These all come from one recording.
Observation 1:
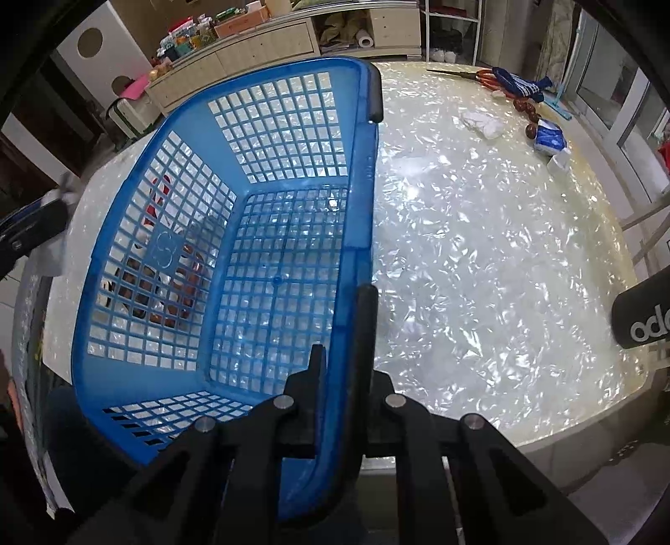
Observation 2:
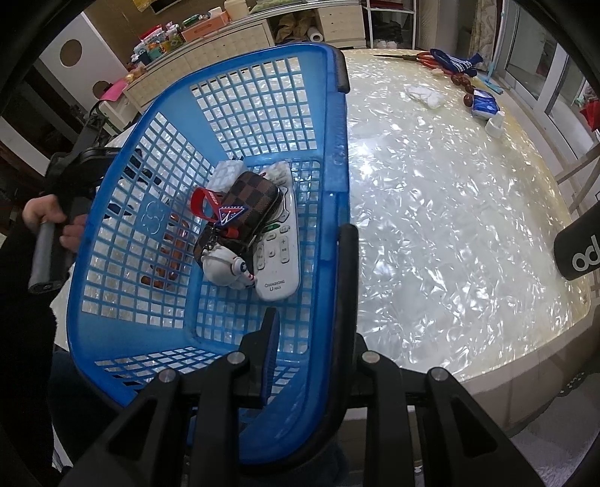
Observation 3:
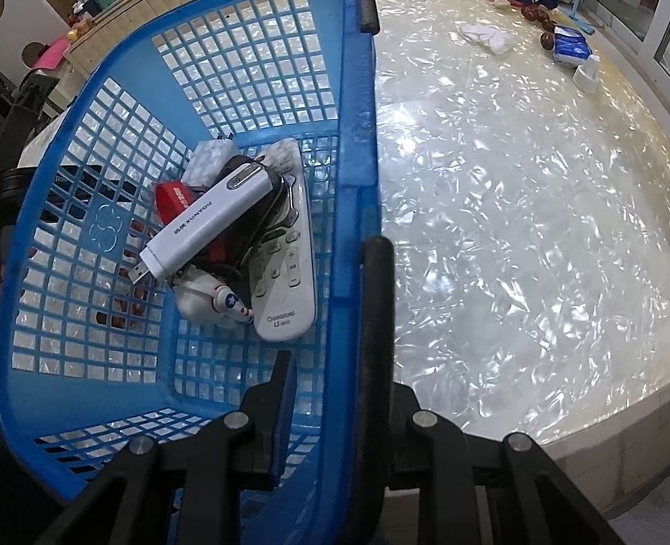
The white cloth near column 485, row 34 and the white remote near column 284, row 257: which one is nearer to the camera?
In the depth comparison of the white cloth near column 485, row 34 and the white remote near column 284, row 257, the closer one is the white remote.
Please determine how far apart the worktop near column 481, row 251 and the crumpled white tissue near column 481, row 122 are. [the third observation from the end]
A string stretched from the worktop near column 481, row 251 to the crumpled white tissue near column 481, row 122 would measure 19.5 cm.
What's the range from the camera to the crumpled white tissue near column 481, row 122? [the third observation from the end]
The depth of the crumpled white tissue near column 481, row 122 is 24.7 cm.
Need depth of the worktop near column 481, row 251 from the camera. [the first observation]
The worktop near column 481, row 251 lies at roughly 20.9 cm from the camera.
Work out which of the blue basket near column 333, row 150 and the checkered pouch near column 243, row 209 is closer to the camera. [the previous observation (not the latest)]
Comparing the blue basket near column 333, row 150 with the checkered pouch near column 243, row 209, the nearer to the camera is the blue basket.
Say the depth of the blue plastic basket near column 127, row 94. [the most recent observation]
The blue plastic basket near column 127, row 94 appears at a camera distance of 17.5 cm.
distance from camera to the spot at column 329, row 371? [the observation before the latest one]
The distance between the lens and the spot at column 329, row 371 is 6.3 cm.
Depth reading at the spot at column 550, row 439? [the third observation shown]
The camera depth at the spot at column 550, row 439 is 14.7 cm.
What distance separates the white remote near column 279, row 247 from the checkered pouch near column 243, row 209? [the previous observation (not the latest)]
The actual distance between the white remote near column 279, row 247 and the checkered pouch near column 243, row 209 is close to 4.5 cm.
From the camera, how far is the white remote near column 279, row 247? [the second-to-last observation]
In camera coordinates, the white remote near column 279, row 247 has a depth of 19.3 cm.
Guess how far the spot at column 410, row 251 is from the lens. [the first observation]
The z-distance from the camera to the spot at column 410, row 251 is 22.2 cm.
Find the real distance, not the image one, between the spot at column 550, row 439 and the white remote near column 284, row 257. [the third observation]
A string stretched from the spot at column 550, row 439 to the white remote near column 284, row 257 would measure 20.7 cm.
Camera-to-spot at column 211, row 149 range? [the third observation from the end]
The camera sees the spot at column 211, row 149 at a depth of 20.3 cm.
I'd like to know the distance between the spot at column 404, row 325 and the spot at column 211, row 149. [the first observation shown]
Measured point to point, the spot at column 404, row 325 and the spot at column 211, row 149 are 24.2 cm apart.
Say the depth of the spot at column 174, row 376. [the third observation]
The camera depth at the spot at column 174, row 376 is 20.6 cm.
